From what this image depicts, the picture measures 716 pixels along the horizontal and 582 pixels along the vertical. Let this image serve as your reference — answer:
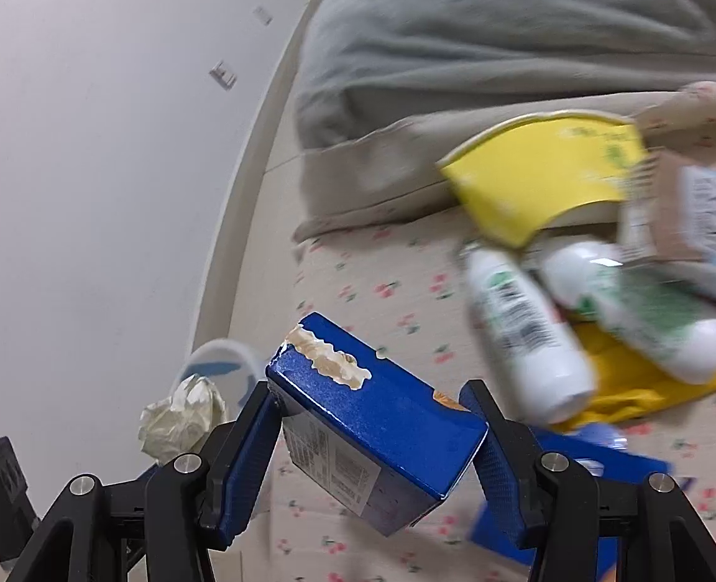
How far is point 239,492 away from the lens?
0.073 meters

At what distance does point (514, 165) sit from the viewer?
0.617 feet

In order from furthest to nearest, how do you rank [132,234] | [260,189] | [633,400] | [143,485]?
[260,189] → [132,234] → [633,400] → [143,485]

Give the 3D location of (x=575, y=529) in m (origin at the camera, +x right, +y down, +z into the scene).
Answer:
(0.038, 0.043, 0.050)

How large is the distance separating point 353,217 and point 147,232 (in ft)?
2.161

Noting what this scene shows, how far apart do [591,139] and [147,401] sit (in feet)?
2.629

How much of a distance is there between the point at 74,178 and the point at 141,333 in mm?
357

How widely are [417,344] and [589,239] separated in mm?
127

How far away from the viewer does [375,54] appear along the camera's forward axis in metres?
0.221

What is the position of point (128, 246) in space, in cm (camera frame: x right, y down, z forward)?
(-48.8, -9.4, 70.8)

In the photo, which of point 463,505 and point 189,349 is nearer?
point 463,505

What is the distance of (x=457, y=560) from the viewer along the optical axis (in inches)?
6.85

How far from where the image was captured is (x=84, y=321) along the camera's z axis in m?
0.587

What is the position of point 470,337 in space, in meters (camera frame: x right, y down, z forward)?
(0.070, 0.029, 0.230)

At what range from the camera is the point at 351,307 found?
0.288 metres

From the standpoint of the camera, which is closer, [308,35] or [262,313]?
[308,35]

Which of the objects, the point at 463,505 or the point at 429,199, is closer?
the point at 463,505

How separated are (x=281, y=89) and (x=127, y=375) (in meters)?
1.194

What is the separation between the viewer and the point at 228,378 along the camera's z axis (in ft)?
1.338

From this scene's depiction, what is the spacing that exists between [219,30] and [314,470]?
1.471 meters

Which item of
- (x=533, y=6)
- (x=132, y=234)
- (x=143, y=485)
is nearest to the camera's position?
(x=143, y=485)

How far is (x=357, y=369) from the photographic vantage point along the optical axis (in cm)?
9.4

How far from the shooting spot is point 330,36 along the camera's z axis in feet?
0.781
